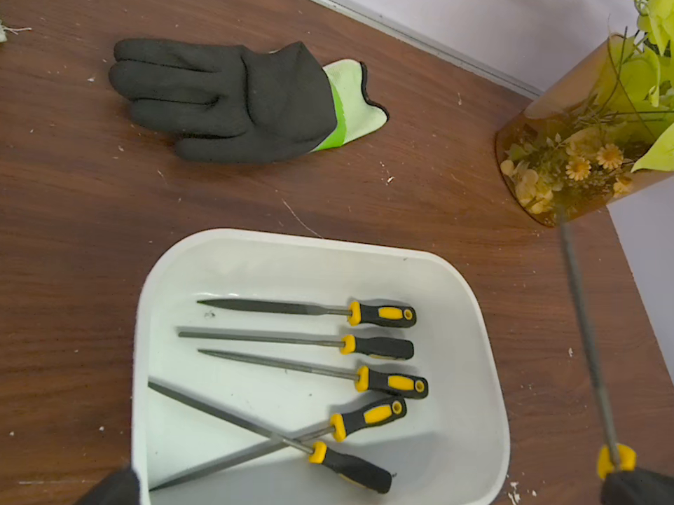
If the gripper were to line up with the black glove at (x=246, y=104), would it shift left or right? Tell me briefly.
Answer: Should be left.
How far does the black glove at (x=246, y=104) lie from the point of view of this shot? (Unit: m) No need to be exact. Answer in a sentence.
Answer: The depth is 0.38m.
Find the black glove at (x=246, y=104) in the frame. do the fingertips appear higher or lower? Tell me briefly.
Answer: In the frame, the fingertips appear lower than the black glove at (x=246, y=104).
